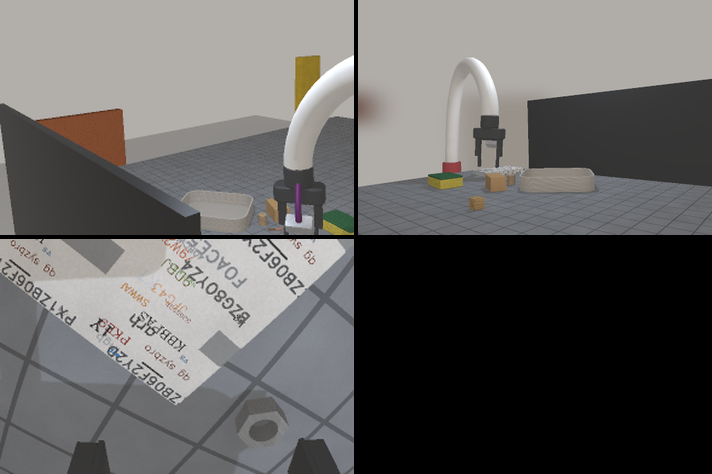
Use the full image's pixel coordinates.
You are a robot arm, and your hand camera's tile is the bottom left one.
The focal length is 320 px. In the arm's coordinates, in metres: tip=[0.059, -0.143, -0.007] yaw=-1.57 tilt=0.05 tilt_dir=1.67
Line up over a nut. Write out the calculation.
Nut: pixel (265, 431)
Spot straight below the gripper: (200, 390)
Offset right in the picture: about 0.029 m
Offset up in the picture: about -0.018 m
Picture right, in the arm's axes = (cos(yaw), sin(yaw)) = (cos(-1.57), sin(-1.57)) = (0.001, -1.000)
Picture up, in the arm's axes = (-sin(yaw), cos(yaw)) = (1.000, 0.001)
Move = offset right * picture right + offset up * picture up = 0.029 * (0.001, -1.000) + (-0.018) * (1.000, 0.001) = (-0.018, -0.029) m
New position = tip + move = (0.059, -0.143) + (-0.018, -0.029) = (0.041, -0.172) m
Distance to move = sqrt((-0.018)^2 + (-0.029)^2) = 0.034 m
Lined up before the move (within 0.02 m)? 0.034 >= 0.02, so no
